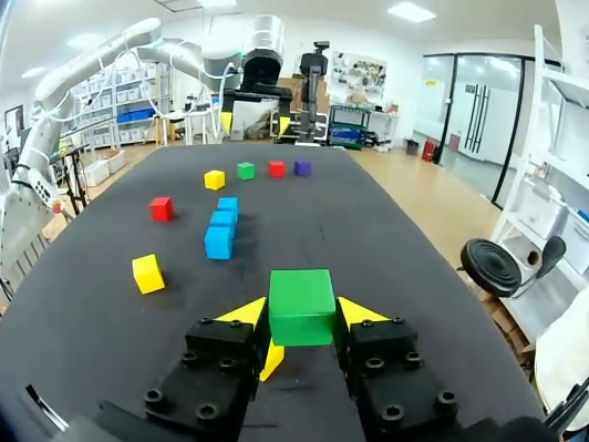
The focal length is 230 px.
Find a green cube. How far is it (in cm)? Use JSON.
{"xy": [301, 298], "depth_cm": 9.9}
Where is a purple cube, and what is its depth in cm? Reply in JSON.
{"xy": [301, 167], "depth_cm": 54.7}
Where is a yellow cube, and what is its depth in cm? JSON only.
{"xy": [146, 273], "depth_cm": 19.9}
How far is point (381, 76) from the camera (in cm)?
418.7
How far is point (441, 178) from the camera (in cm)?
329.7
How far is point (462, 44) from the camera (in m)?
2.772
